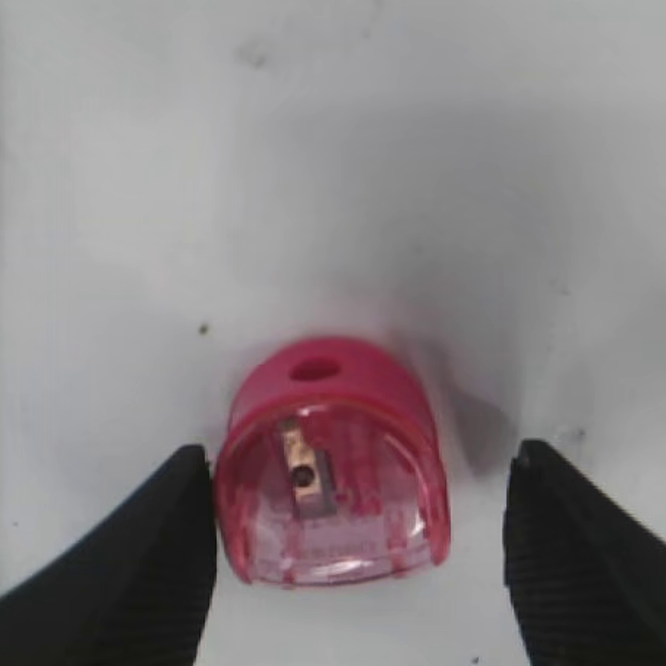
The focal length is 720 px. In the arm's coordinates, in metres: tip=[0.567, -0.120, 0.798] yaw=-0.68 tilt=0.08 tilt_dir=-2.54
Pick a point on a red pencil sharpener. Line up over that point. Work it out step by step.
Red pencil sharpener: pixel (333, 480)
Where the gripper would land: (355, 463)
Offset right in the picture ≈ -0.004 m
Offset up in the picture ≈ 0.006 m (measured parallel to the ground, though from here the point appears below the landing spot)
Picture right, in the arm's axes = (cos(yaw), sin(yaw)) = (cos(-0.68), sin(-0.68)) = (0.778, -0.629)
Picture up, in the arm's axes = (-sin(yaw), cos(yaw)) = (0.629, 0.778)
Move = offset right × picture right + offset up × picture up = -0.004 × (0.778, -0.629) + 0.006 × (0.629, 0.778) = (0.001, 0.007) m
Target = tip + move = (0.567, -0.120) + (0.001, 0.007) = (0.568, -0.113) m
Length of the move = √(0.001² + 0.007²) = 0.007 m
Lined up to begin with (within 0.02 m)? 0.007 < 0.02, so yes
